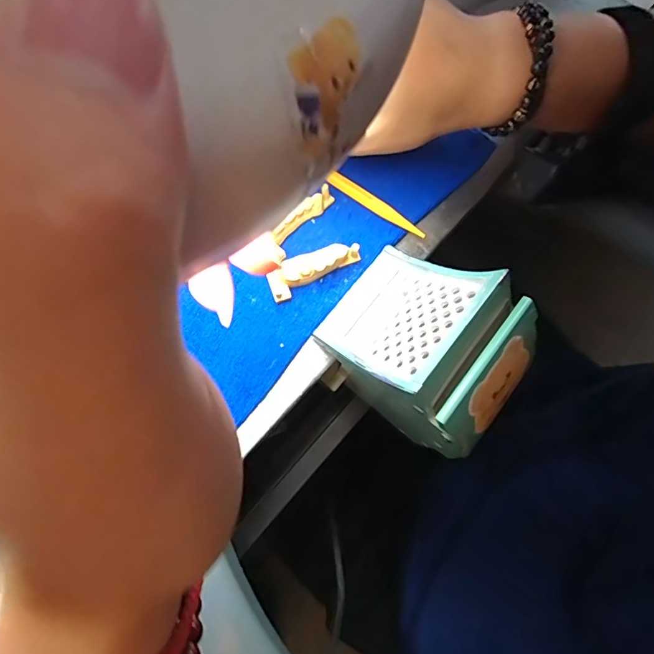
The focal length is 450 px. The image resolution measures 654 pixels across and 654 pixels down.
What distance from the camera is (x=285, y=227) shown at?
10.82 inches

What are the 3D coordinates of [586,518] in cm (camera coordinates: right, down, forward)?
(18.5, 13.4, 34.9)

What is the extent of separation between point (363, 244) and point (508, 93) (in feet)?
0.38

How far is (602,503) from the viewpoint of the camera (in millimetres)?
346

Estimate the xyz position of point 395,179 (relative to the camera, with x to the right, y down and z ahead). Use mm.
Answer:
(45, -100, 292)

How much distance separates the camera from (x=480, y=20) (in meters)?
0.22

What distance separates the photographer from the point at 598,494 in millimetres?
352

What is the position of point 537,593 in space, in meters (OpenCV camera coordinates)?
(0.139, 0.174, 0.326)

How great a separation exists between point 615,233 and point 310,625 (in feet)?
1.69

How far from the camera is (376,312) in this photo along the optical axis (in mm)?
268

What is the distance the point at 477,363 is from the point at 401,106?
132mm

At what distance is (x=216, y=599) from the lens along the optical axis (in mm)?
258

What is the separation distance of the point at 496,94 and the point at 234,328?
0.20 meters

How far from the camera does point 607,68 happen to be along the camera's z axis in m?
0.23

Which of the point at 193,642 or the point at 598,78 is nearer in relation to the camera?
the point at 193,642

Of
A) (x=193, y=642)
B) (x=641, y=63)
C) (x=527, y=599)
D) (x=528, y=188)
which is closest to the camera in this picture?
(x=193, y=642)

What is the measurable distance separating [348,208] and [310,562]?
0.48 meters

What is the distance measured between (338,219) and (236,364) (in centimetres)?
11.4

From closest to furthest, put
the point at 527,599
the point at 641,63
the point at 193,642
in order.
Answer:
1. the point at 193,642
2. the point at 641,63
3. the point at 527,599

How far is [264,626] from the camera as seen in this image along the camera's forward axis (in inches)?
10.76

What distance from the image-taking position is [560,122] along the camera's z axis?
26.1 centimetres

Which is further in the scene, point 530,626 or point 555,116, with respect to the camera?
point 530,626

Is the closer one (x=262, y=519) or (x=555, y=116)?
(x=555, y=116)
